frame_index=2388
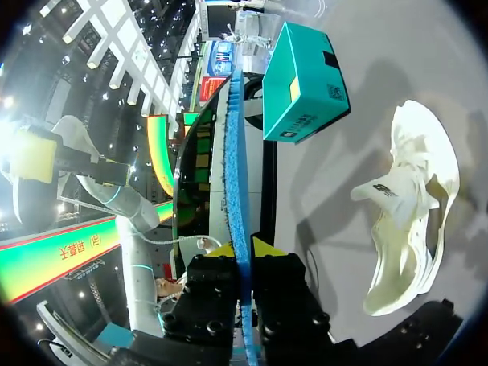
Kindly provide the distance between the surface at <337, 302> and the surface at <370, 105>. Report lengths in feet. approx. 1.6 feet
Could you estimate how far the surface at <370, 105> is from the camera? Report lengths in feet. approx. 0.8 feet
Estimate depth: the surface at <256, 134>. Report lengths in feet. approx. 8.6 feet
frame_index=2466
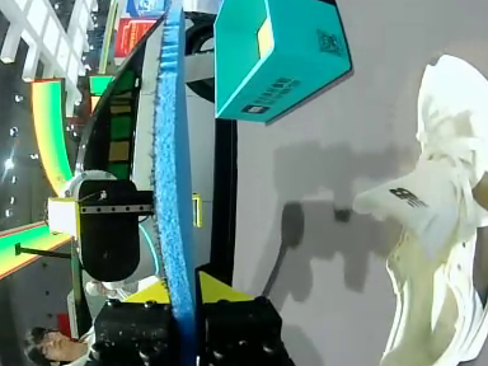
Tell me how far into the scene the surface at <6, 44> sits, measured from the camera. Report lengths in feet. approx. 11.7 feet
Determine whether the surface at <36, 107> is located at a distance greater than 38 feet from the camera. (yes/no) no
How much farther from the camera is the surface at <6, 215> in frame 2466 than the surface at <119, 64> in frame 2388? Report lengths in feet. 4.0 feet
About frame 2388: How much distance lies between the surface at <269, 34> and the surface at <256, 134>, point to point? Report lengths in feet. approx. 10.2 feet
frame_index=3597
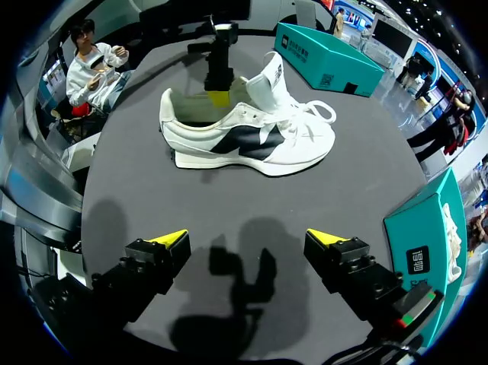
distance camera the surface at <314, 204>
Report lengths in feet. approx. 0.8 feet
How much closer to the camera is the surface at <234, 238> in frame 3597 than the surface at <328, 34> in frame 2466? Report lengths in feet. 0.5 feet
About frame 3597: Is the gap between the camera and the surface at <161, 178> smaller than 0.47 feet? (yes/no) no
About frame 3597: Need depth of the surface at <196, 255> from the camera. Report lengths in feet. approx. 0.7 feet
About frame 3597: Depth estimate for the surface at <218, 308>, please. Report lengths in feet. approx. 0.5 feet
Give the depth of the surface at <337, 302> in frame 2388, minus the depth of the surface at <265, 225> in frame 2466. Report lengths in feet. -1.3 feet
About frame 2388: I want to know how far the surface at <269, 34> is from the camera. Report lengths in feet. approx. 10.3 feet
